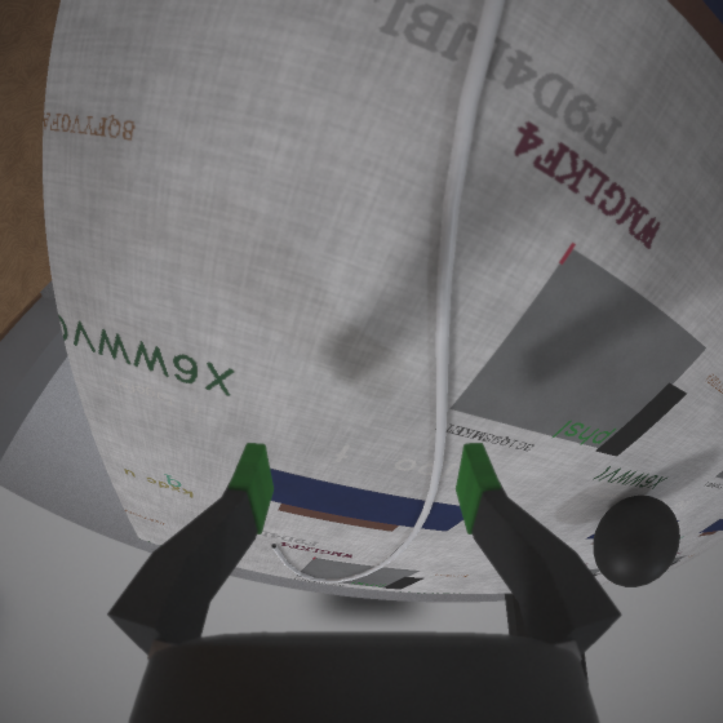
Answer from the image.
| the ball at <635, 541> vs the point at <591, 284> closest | The point at <591, 284> |
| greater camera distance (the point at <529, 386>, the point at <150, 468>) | The point at <150, 468> |
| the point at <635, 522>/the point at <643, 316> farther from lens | The point at <635, 522> |
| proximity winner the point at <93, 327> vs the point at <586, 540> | The point at <93, 327> |
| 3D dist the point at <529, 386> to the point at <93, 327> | 17.3 cm |
